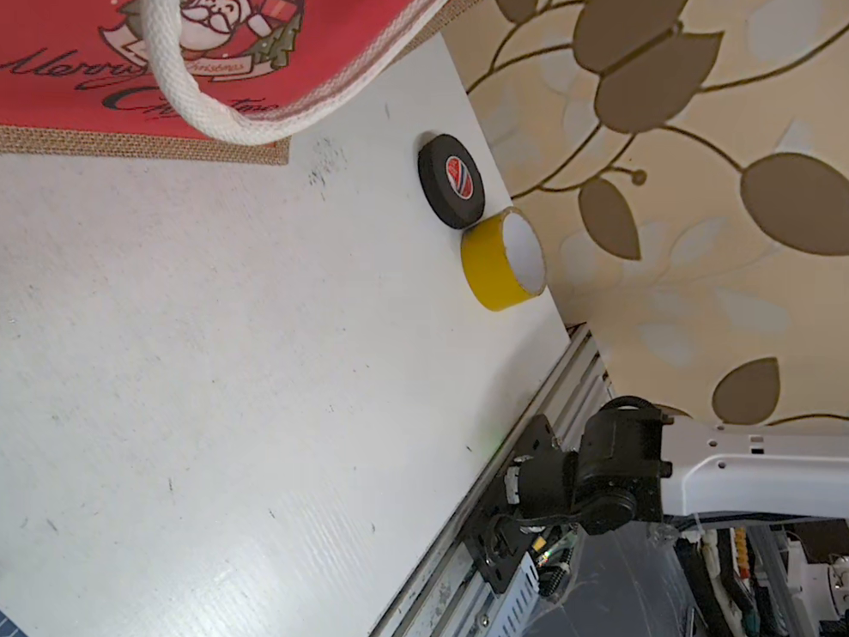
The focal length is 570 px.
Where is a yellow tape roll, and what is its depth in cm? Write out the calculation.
Pixel: (502, 259)
Edges: (485, 219), (520, 302)
Span in pixels = √((520 - 485)² + (302 - 219)²) = 90 px
True span ≈ 8.5 cm
Depth = focal length · true span / span in pixels = 570 · 8.5 / 90 = 53.8 cm
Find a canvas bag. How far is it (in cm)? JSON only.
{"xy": [56, 20], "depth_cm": 23.5}
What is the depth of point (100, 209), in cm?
32.4
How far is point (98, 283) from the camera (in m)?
0.31
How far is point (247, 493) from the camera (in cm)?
35.5
